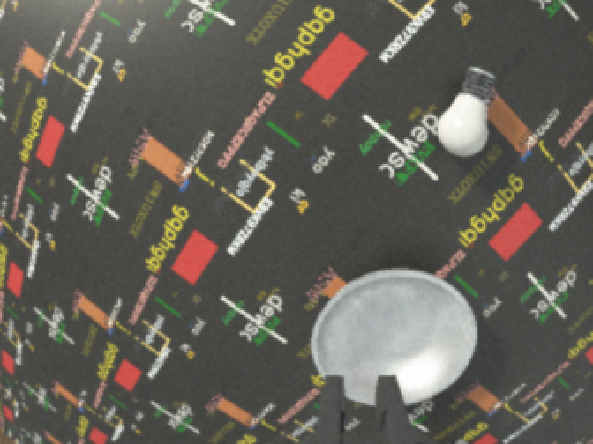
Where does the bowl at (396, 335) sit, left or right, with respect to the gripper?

right

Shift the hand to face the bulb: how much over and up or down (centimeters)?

5.8 centimetres right, then 8.7 centimetres up

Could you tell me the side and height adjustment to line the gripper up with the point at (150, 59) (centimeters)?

12.3 centimetres left, then 12.4 centimetres up

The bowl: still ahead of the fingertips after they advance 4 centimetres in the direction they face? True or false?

true

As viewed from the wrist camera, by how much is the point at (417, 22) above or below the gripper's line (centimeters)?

13.8 centimetres up

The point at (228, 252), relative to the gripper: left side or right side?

left

